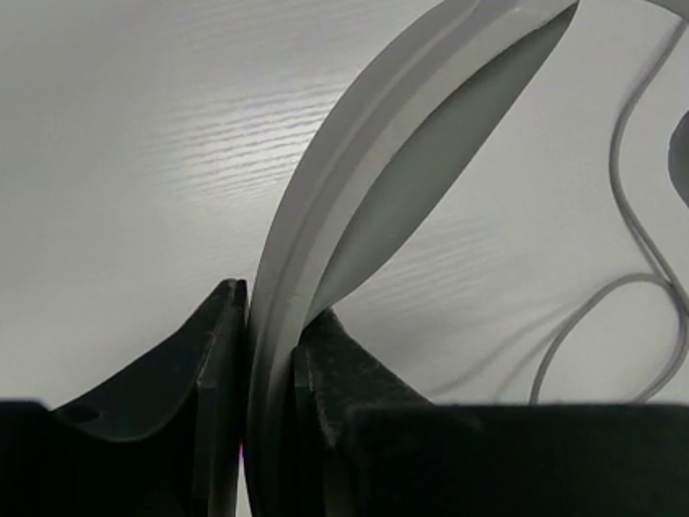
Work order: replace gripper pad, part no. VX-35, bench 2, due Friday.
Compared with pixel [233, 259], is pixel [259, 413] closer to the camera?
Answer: Yep.
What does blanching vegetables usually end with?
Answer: A plunge into ice water
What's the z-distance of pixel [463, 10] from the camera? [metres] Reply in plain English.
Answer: The depth is 0.113 metres.
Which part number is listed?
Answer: VX-35
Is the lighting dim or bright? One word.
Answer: Dim
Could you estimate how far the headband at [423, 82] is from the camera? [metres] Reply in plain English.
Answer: 0.105 metres.
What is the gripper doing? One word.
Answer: Grasping
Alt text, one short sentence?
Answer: A black gripper holds a curved, pale grey band above a white surface with a grey cable.
